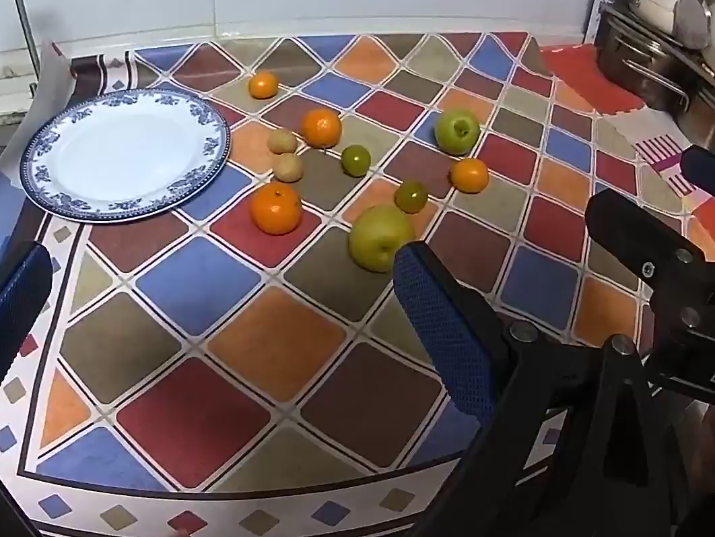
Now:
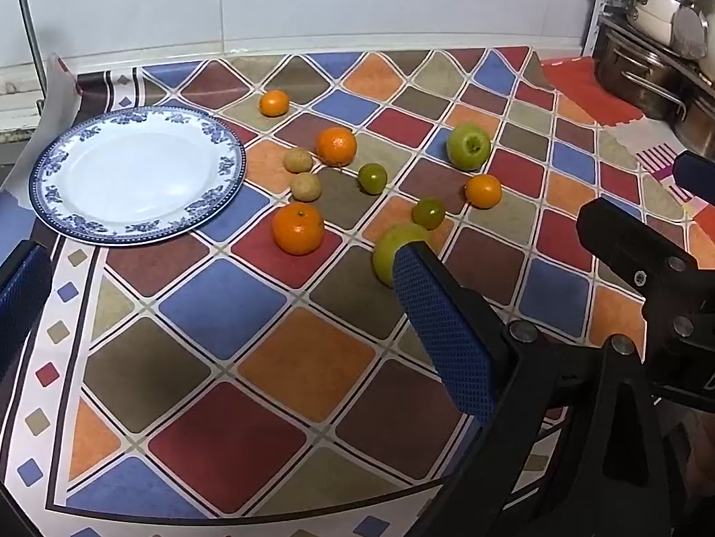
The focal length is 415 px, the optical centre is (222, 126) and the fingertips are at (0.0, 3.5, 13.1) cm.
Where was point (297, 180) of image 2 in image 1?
[280, 161]
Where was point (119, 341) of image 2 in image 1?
[96, 315]
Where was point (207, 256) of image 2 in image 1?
[186, 234]
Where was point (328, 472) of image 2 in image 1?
[290, 454]
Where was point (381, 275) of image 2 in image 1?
[357, 256]
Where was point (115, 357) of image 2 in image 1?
[91, 330]
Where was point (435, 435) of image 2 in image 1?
[404, 423]
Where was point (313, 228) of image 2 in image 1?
[290, 208]
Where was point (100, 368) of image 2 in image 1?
[77, 340]
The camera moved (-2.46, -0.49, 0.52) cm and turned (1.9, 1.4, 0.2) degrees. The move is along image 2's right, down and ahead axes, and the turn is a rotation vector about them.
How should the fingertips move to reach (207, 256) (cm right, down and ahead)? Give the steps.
In image 1: (186, 234)
Lens distortion: small
With the camera's turn undone = (186, 234) rotated by (-1.9, -1.4, -0.2) degrees = (176, 249)
Parallax in x = 176 - 207 = -31 px
Pixels from centre = 176 - 222 = -46 px
Depth = (focal length * move right - pixels from centre * move ahead) / parallax = (415 * (-2.46) - (-46) * 0.52) / (-31) = (-1020.9 - (-23.92)) / (-31) = -996.98 / (-31) = 32.2 cm
Right of the camera ~ -1.2 cm
Down from the camera ~ 10.4 cm
From the fingertips = (right, down, depth) - fingertips = (-1.2, 10.4, 32.2) - (0.0, 3.5, 13.1) = (-1.2, 6.9, 19.1) cm
Between the fingers? no
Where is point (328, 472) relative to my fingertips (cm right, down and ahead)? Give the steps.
In image 1: (290, 454)
Lens distortion: too large to triangulate
Depth ~ 16.7 cm
Right of the camera ~ 6.0 cm
Down from the camera ~ 19.5 cm
From the fingertips = (right, down, depth) - fingertips = (6.0, 19.5, 16.7) - (0.0, 3.5, 13.1) = (6.0, 16.0, 3.6) cm
Between the fingers? no
